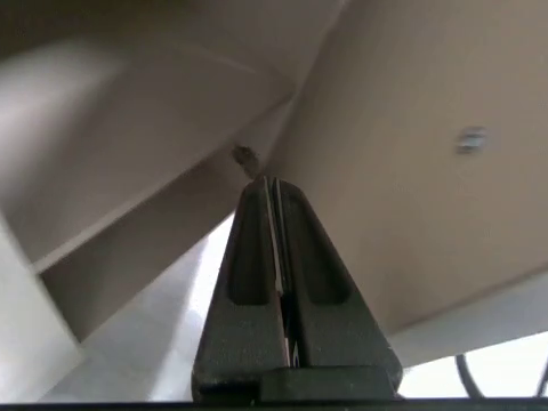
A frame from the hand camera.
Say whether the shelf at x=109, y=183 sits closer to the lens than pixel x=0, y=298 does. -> No.
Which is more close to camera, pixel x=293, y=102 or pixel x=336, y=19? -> Pixel x=336, y=19.
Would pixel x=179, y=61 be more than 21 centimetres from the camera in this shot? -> Yes.
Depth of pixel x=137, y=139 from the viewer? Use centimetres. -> About 39.8 centimetres.
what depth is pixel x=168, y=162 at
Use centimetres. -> About 40.0 centimetres.
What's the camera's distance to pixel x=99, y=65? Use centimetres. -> About 41.6 centimetres.
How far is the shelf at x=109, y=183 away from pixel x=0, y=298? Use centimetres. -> About 15.2 centimetres.
